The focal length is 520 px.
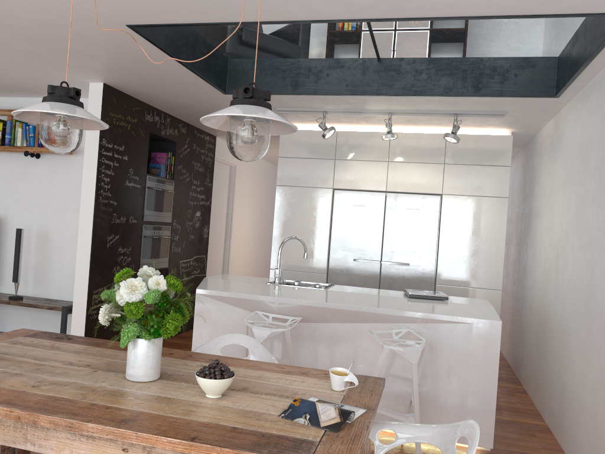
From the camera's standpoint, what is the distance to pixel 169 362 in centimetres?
232

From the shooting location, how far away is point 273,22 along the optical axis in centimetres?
292

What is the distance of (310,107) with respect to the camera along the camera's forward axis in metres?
4.91

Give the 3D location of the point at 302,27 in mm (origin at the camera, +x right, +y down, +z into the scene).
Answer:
(-2, -1428, 3753)

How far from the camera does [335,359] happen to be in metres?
3.68

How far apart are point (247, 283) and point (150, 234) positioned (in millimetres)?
1730

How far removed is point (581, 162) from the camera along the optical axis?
3.62 meters

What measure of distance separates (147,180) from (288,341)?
269 centimetres

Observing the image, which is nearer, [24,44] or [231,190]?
[24,44]

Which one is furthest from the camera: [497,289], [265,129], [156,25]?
[497,289]

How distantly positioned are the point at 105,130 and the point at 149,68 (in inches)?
35.8

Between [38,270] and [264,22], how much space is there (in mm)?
3758

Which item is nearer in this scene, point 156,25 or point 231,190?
point 156,25

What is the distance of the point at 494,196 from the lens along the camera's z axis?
520 centimetres

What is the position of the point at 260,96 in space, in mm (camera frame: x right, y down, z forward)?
(-156, -487, 1957)

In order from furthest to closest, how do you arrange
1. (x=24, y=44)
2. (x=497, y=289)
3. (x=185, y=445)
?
(x=497, y=289)
(x=24, y=44)
(x=185, y=445)

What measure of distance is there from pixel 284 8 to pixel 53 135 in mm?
1342

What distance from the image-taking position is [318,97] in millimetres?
4499

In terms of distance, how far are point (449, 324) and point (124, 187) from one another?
3220 mm

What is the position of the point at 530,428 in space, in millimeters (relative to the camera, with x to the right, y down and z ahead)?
(1706, 1512, 3925)

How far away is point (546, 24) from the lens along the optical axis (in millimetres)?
3402

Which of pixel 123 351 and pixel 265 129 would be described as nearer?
pixel 265 129

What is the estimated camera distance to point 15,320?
535 centimetres
